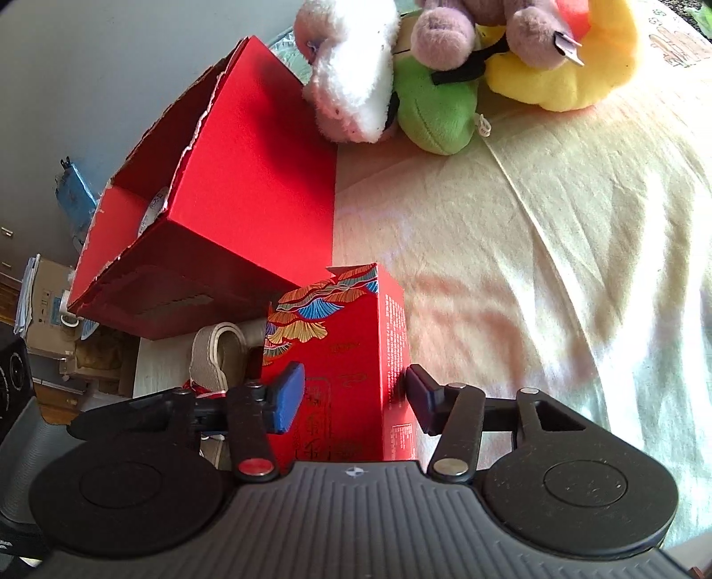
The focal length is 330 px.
**Question:** At what distance from the camera does the point at (526, 133) appear? Answer in a sentence.
**Answer:** The point at (526, 133) is at a depth of 7.6 inches.

**Question:** What's the camera's distance to the point at (256, 154)? Answer in a sentence.
**Answer:** Measured from the camera, the point at (256, 154) is 7.7 inches away.

**Question:** I want to know how far the big red cardboard container at pixel (257, 188) is from the camera. Answer in a sentence.
**Answer:** The scene depth at the big red cardboard container at pixel (257, 188) is 7.6 inches.

**Question:** Need depth of the cream strap at pixel (213, 352) from the camera. Answer in a sentence.
**Answer:** The cream strap at pixel (213, 352) sits 9.3 inches from the camera.

**Question:** Range to the point at (291, 81)? Answer in a sentence.
**Answer:** The depth of the point at (291, 81) is 9.7 inches.

